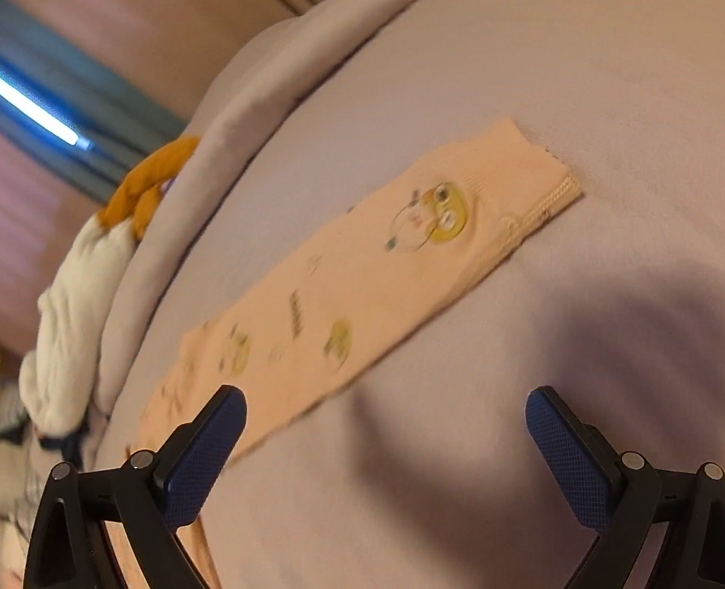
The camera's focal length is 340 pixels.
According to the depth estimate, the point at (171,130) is 96 centimeters from the camera.
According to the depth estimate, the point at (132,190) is 55 centimeters from the camera.
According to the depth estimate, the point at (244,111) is 37 centimeters from the camera.
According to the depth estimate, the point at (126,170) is 95 centimeters from the camera.
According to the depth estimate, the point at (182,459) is 7 centimeters from the camera.
